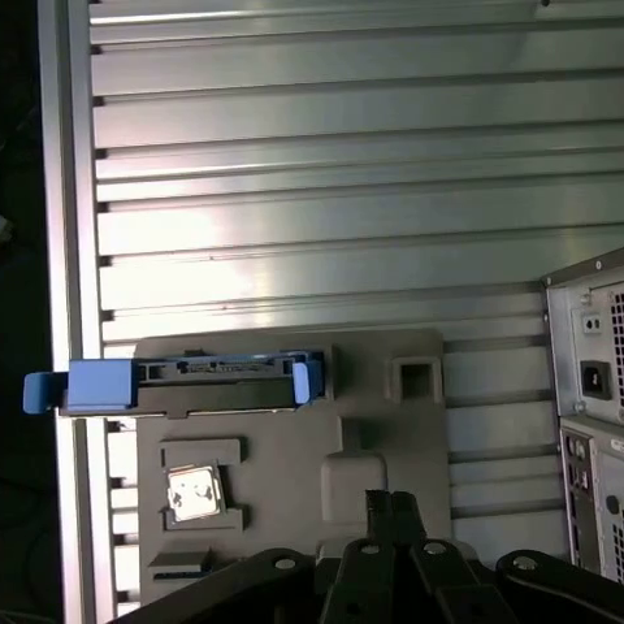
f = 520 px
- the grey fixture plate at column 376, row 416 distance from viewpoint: 14.3 inches
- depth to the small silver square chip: 13.5 inches
